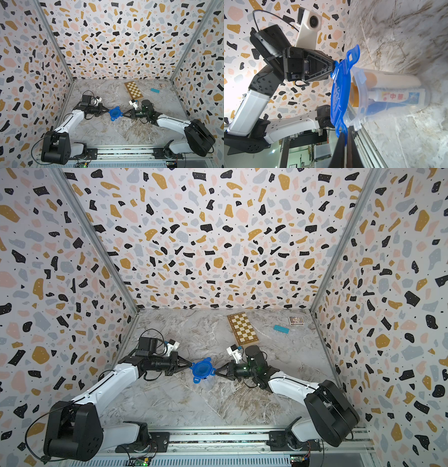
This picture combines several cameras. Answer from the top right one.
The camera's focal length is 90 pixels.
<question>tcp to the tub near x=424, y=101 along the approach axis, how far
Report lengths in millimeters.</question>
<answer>Approx. 70 millimeters</answer>
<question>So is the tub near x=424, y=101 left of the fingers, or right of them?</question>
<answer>Right</answer>
